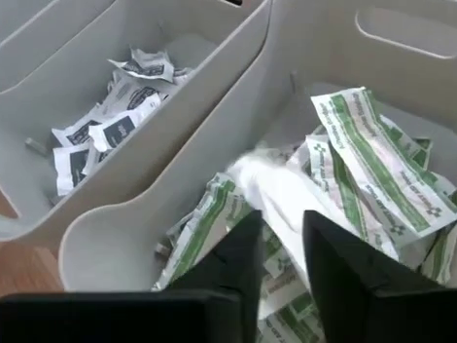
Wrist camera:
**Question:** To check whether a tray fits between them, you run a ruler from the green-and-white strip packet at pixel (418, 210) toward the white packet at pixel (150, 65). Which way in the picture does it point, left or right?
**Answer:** left

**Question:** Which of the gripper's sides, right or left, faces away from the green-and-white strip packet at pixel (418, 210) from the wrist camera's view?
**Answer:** left

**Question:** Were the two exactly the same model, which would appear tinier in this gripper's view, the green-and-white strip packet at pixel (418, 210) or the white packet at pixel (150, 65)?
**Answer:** the white packet

